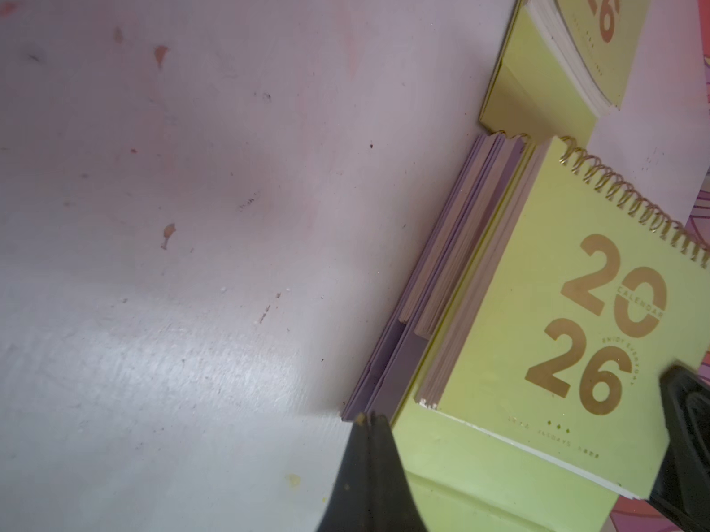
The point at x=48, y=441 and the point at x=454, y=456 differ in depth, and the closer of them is the point at x=48, y=441.
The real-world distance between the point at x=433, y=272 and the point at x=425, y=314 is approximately 3 centimeters.
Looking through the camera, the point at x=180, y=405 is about 15 centimeters away.
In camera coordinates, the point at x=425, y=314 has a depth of 19 centimeters.
